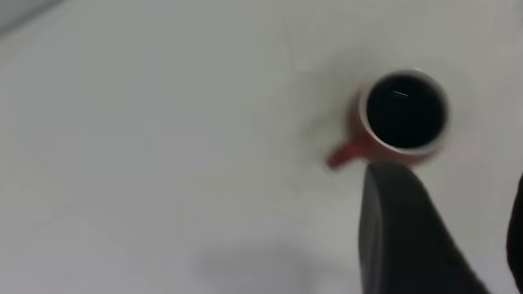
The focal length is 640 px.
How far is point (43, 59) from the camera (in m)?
0.73
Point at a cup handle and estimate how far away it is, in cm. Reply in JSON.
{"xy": [352, 149], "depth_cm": 57.9}
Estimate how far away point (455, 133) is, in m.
0.65
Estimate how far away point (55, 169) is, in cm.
69.2
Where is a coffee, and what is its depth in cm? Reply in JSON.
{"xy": [405, 105], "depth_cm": 62.0}
